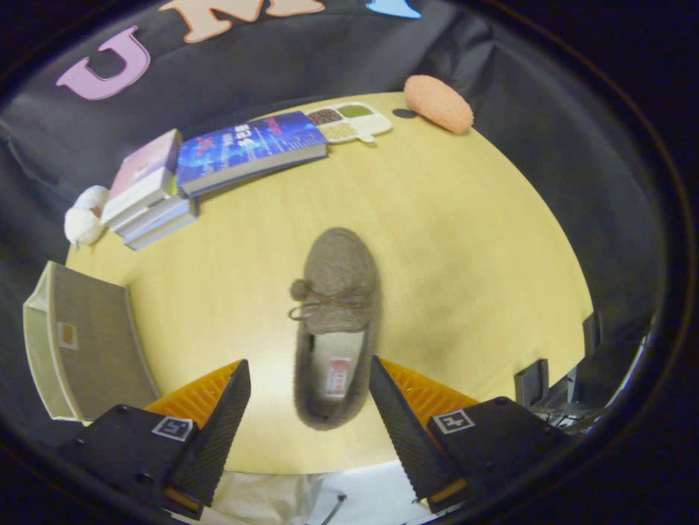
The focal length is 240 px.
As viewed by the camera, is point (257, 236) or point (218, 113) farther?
point (218, 113)

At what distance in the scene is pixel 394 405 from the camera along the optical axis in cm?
9.4

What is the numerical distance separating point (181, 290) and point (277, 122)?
15.45 inches

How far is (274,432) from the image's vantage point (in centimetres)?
21.8

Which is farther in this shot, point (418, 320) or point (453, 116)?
point (453, 116)

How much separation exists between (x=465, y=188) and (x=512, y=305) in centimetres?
21.0

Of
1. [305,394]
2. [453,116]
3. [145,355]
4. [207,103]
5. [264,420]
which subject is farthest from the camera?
[207,103]

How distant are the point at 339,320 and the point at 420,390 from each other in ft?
0.347

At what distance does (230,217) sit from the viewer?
35.1cm

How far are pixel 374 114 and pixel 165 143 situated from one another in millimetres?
443

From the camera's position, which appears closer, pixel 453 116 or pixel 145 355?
pixel 145 355

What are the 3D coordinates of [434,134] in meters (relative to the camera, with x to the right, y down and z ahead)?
(0.180, -0.288, 0.405)

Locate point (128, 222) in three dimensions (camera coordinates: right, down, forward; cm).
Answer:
(-38.2, -8.9, 29.6)

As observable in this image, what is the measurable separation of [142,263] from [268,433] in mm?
395

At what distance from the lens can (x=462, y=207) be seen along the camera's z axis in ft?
1.078

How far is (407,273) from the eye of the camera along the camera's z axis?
0.294 metres

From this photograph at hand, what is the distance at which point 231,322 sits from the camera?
281mm

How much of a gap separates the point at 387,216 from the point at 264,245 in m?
0.176

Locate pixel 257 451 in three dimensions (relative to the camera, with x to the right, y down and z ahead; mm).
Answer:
(-103, 277, 204)

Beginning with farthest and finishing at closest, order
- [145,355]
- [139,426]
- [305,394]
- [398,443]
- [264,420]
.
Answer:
1. [145,355]
2. [264,420]
3. [305,394]
4. [398,443]
5. [139,426]

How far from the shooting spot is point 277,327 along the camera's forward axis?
0.276 meters

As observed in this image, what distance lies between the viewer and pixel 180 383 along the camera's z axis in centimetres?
24.5

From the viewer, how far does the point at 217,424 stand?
6.5cm
